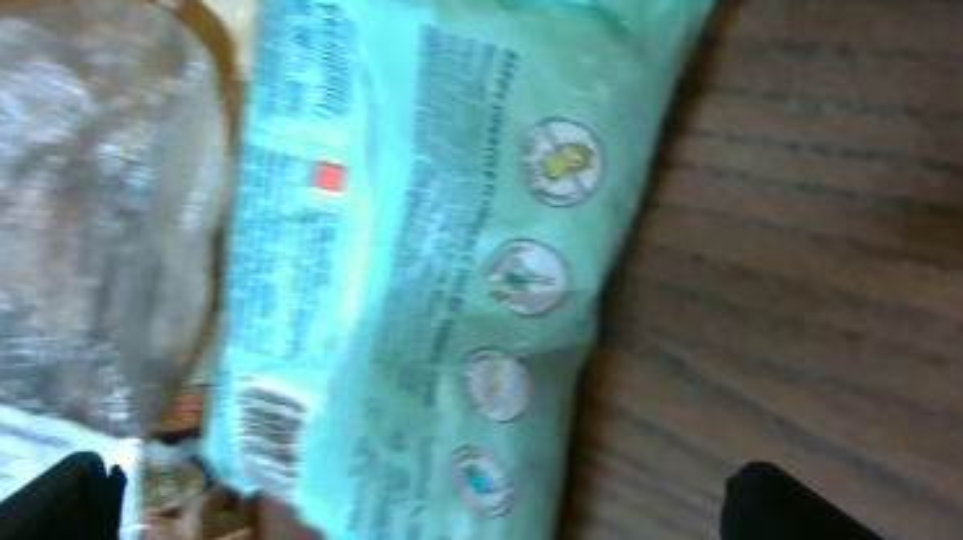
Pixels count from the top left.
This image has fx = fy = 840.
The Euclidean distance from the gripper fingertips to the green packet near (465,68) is 0.062 m.
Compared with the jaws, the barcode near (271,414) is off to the left.
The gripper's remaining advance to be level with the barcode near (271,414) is 0.061 m.
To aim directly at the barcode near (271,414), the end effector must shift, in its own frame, down.
